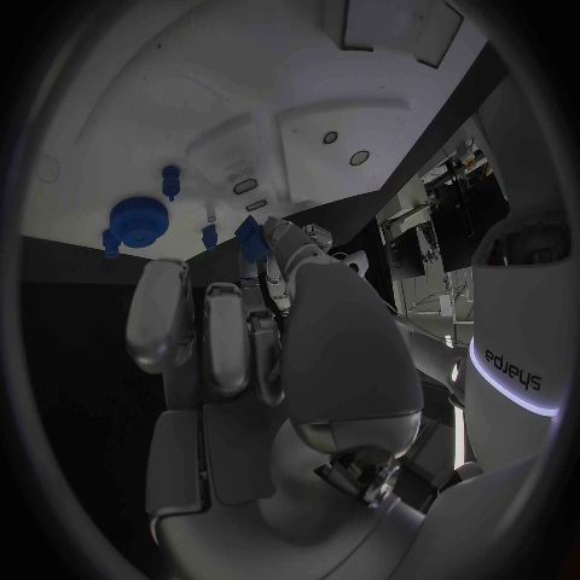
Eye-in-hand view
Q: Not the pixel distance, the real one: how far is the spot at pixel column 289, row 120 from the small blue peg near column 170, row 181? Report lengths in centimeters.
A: Looks like 9.3 centimeters.
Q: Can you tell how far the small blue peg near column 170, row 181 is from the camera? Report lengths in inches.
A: 3.7 inches from the camera.
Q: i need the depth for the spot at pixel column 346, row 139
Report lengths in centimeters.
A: Approximately 11.2 centimeters.
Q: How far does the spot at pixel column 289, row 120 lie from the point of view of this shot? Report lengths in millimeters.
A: Approximately 88 millimeters.
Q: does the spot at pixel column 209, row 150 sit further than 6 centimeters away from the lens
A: Yes.
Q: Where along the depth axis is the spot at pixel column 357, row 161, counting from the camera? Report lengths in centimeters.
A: Roughly 14.4 centimeters from the viewpoint.
